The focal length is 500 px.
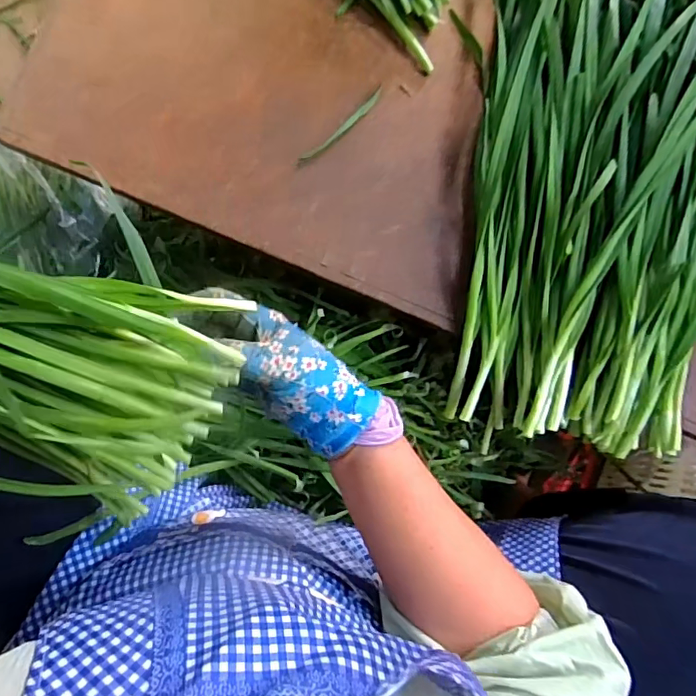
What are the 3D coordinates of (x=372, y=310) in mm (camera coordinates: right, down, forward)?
(19, -35, 495)

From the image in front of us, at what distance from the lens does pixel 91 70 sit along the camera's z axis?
431 mm

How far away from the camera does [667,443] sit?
435 millimetres

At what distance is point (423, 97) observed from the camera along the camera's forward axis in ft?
1.574

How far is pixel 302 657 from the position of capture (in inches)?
8.00

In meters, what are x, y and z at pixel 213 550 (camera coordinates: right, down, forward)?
(-0.095, 0.141, 0.332)

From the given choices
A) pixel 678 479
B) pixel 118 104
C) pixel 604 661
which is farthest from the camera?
pixel 678 479

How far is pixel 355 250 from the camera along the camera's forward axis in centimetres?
45.0

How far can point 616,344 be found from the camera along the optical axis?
1.423 ft

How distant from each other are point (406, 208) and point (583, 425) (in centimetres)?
23.5

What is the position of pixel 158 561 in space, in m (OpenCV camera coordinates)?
(-0.134, 0.150, 0.330)

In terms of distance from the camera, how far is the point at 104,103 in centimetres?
42.9

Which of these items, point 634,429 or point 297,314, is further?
point 297,314

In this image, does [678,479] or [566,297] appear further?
[678,479]

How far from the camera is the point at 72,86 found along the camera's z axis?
42.5cm

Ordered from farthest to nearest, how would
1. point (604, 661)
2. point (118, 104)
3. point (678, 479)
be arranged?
1. point (678, 479)
2. point (118, 104)
3. point (604, 661)

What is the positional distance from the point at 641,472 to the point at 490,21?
59.7 centimetres

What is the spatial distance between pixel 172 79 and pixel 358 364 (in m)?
0.309

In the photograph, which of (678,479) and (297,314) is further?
(678,479)

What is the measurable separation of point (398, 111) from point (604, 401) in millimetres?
302

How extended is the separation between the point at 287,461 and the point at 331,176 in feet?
0.871

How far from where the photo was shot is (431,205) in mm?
469

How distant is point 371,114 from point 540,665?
1.414 feet
